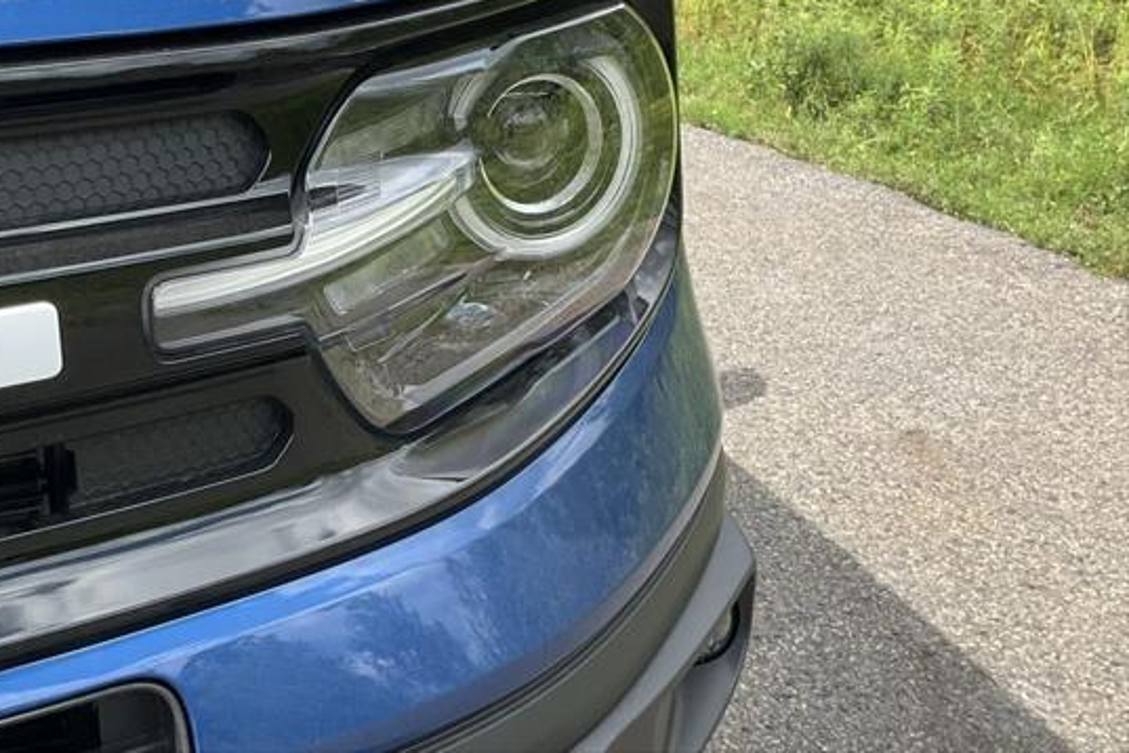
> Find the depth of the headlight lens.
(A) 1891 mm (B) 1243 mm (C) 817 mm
B
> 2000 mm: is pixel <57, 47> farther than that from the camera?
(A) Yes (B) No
B
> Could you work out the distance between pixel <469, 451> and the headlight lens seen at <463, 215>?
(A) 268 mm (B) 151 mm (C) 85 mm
B
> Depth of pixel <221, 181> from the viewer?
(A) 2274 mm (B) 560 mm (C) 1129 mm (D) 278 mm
C
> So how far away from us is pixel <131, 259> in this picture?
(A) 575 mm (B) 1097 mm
B
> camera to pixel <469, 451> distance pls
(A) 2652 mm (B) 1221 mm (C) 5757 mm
B
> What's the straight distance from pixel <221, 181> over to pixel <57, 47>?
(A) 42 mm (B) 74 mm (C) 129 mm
C
